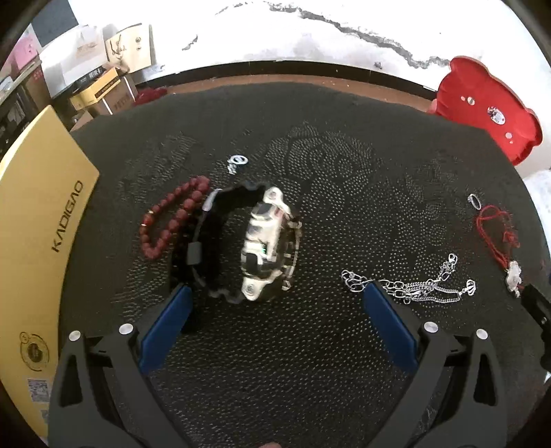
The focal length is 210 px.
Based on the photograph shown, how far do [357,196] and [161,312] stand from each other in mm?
146

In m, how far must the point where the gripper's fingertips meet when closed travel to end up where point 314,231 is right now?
0.040

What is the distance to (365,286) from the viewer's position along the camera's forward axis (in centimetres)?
12.0

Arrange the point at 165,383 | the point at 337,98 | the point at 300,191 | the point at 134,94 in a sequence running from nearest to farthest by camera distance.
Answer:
the point at 165,383 → the point at 300,191 → the point at 337,98 → the point at 134,94

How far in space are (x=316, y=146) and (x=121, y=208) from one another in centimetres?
18.3

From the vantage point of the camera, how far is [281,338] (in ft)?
0.354

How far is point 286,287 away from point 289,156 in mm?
105

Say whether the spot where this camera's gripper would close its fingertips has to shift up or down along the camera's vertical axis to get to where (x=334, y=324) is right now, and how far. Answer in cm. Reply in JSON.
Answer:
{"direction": "down", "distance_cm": 2.4}

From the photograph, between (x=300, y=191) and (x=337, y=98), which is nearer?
(x=300, y=191)

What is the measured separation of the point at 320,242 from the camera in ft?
0.440

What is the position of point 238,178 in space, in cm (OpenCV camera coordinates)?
(-2.9, -3.5, 15.9)

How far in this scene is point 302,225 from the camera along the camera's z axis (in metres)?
0.140

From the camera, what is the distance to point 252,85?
236mm

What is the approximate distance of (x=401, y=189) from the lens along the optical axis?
15.3 centimetres

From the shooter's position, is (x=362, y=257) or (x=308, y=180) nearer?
(x=362, y=257)

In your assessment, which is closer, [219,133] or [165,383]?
[165,383]

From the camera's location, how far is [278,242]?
95 millimetres

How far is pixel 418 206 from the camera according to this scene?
14.5 cm

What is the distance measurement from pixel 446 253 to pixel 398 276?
54 millimetres

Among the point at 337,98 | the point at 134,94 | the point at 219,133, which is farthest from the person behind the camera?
the point at 134,94

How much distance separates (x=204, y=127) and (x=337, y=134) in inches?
5.26

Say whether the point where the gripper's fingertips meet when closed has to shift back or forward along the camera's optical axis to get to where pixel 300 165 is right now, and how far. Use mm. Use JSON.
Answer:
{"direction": "forward", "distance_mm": 33}

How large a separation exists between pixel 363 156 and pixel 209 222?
13.8 cm

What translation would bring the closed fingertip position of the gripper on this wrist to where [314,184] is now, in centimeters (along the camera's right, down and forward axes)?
(2.9, -6.4, 2.5)

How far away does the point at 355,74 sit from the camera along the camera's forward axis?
3.493 feet

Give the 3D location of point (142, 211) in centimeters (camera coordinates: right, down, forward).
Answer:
(-11.1, -1.0, 14.9)

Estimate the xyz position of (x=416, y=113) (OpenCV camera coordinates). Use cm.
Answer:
(19.3, -15.2, 21.5)
